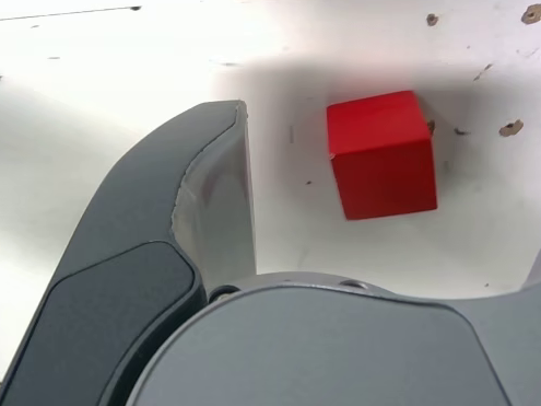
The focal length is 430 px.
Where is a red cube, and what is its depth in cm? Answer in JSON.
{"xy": [380, 153], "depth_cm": 17.1}
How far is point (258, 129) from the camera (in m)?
0.218
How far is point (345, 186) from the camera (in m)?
0.182
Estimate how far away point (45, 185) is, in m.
0.262
